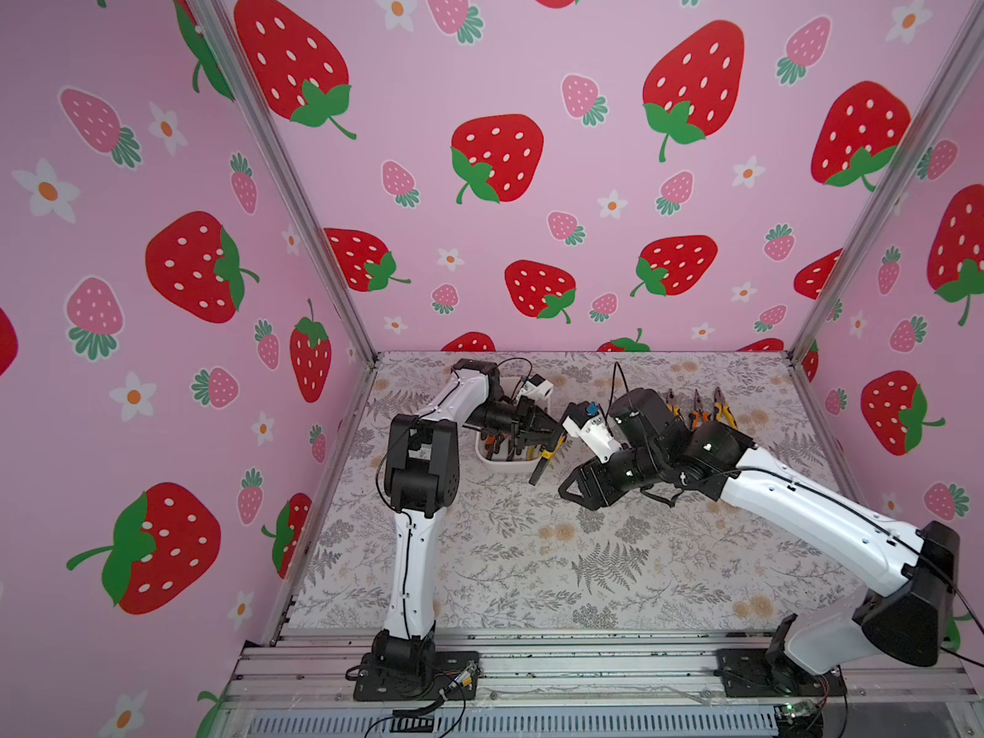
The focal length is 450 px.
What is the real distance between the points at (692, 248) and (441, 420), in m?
0.722
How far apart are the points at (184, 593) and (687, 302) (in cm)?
113.1
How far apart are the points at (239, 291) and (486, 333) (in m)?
0.571
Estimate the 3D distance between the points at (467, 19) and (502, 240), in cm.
38.4
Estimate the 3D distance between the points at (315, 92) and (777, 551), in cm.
120.8
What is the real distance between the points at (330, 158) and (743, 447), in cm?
91.0
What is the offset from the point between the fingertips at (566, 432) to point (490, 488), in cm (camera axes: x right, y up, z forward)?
-16.4, -13.3, 12.5
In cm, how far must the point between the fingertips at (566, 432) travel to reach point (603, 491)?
25.0
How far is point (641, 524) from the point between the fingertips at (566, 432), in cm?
26.1
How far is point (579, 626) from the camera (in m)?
0.806
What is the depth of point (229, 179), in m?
0.751
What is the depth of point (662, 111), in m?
0.819
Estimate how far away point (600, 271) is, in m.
1.083
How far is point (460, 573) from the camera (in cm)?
86.6
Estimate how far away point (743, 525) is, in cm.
92.8
